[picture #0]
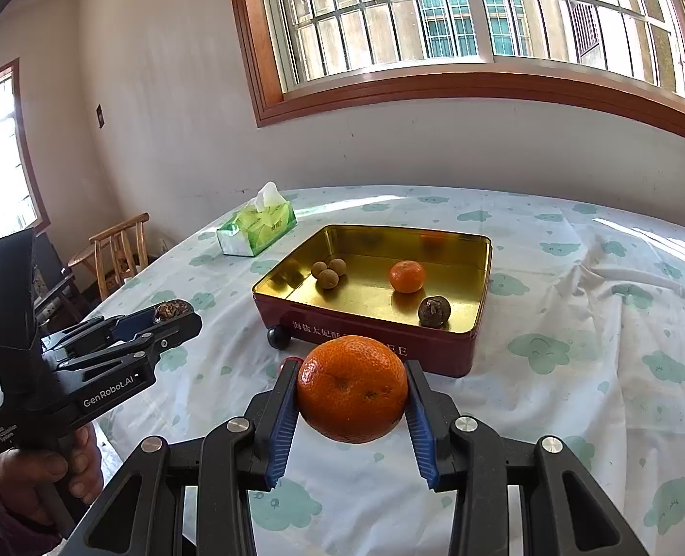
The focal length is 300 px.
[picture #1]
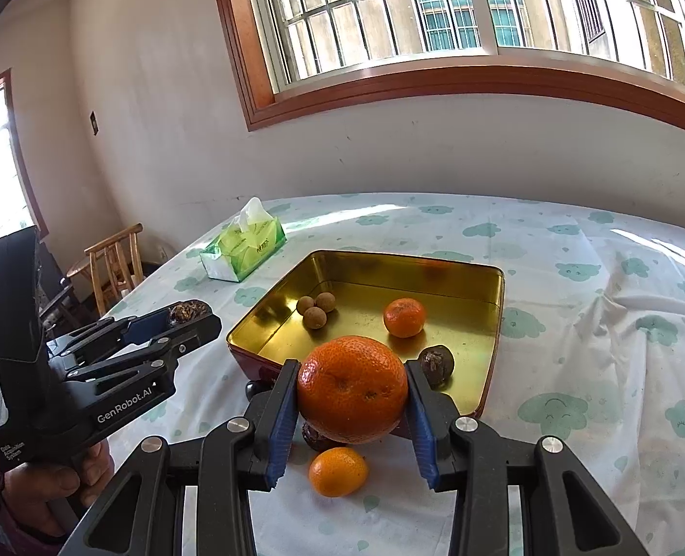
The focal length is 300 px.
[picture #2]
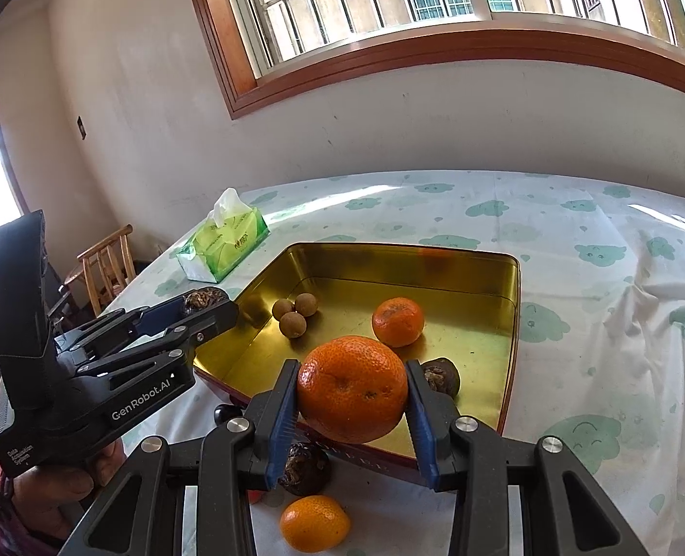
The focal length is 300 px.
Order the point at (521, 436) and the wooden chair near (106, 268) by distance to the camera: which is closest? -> the point at (521, 436)
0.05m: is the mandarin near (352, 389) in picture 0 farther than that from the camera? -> yes
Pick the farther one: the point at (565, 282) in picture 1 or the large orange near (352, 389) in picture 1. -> the point at (565, 282) in picture 1
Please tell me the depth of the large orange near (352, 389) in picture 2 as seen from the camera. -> 0.094m
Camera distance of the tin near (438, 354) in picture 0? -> 0.229m
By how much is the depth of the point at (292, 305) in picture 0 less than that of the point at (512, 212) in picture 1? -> 0.191m
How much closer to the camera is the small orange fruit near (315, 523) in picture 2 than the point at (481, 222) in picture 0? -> 0.357m
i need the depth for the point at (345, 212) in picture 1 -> 0.619m
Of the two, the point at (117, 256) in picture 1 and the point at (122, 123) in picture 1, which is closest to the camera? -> the point at (117, 256) in picture 1
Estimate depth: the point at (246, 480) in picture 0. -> 0.061m
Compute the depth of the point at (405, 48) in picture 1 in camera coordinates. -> 0.707m
